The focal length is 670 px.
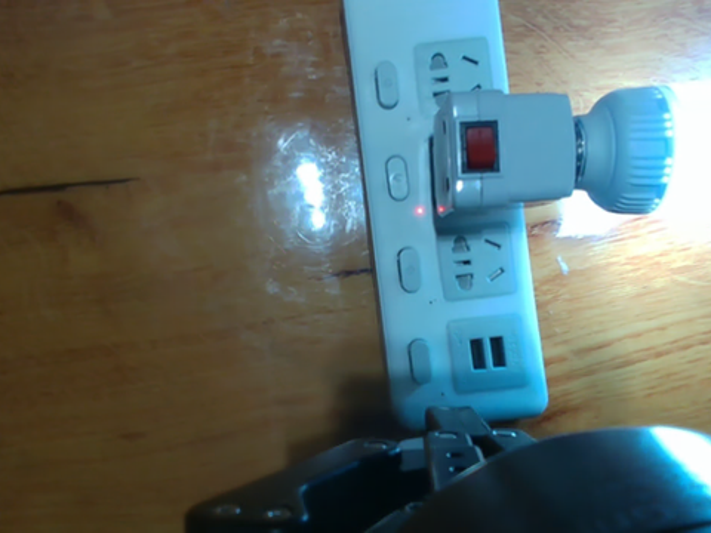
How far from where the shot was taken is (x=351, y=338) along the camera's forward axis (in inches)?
13.17

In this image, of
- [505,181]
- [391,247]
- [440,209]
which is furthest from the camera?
[391,247]

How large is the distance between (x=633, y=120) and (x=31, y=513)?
1.071 ft

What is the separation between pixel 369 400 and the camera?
1.096 ft

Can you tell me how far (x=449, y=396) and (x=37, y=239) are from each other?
21.6 centimetres

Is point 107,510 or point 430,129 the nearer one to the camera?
point 430,129

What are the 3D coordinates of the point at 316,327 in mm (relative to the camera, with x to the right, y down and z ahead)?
(-20, 31, 334)

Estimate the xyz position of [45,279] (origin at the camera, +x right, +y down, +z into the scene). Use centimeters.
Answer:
(-15.5, 0.6, 33.3)

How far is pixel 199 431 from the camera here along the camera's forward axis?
0.33 m

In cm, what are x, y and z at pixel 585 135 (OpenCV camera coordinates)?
(8.6, -4.9, 25.3)

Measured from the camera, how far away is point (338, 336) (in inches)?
13.17

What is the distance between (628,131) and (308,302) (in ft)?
0.54

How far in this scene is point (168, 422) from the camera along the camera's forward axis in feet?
1.09

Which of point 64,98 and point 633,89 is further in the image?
point 64,98

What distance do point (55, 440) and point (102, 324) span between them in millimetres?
62

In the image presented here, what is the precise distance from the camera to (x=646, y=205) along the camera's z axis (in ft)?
0.84

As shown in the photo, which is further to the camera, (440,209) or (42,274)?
(42,274)

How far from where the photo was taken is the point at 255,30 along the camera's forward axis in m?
0.34

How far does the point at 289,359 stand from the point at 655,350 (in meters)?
0.18

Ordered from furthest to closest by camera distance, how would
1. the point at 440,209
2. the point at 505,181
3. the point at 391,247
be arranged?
the point at 391,247 → the point at 440,209 → the point at 505,181

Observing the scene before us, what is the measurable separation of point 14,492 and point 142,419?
7.4 cm

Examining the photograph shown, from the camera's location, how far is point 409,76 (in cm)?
30.8

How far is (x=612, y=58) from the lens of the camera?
339 mm
